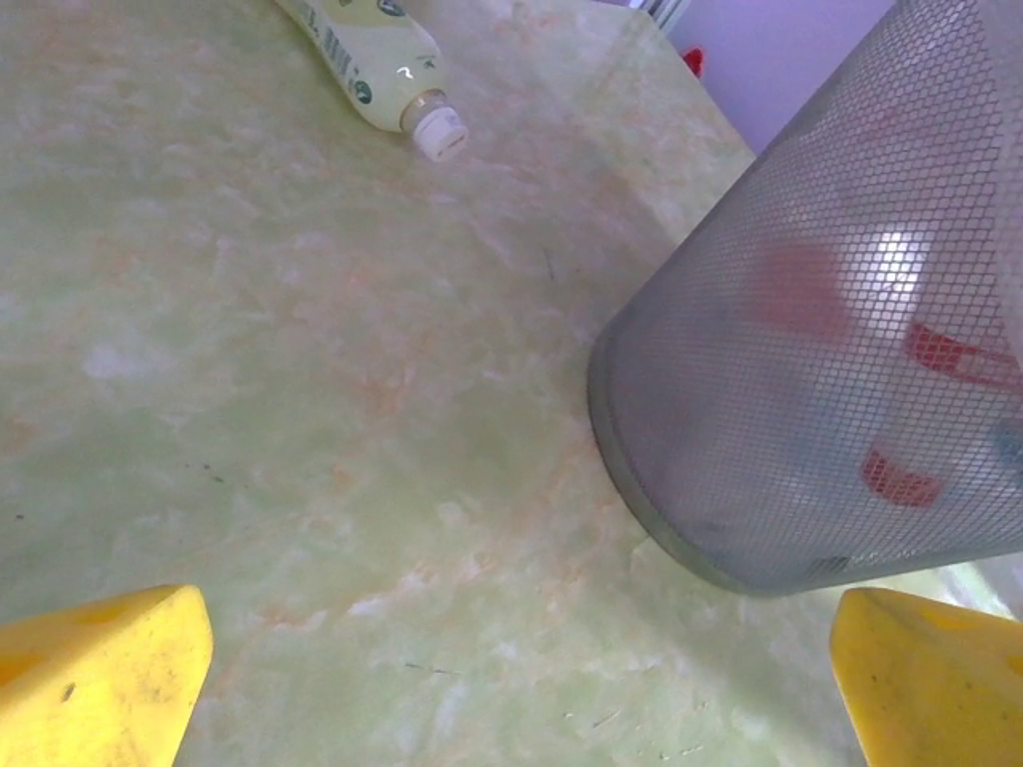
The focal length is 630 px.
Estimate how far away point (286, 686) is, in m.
0.24
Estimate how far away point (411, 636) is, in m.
0.27
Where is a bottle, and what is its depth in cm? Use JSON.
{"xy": [386, 63], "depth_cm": 36.0}
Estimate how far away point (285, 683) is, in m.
0.24
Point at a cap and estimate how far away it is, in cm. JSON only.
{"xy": [441, 135], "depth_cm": 37.6}
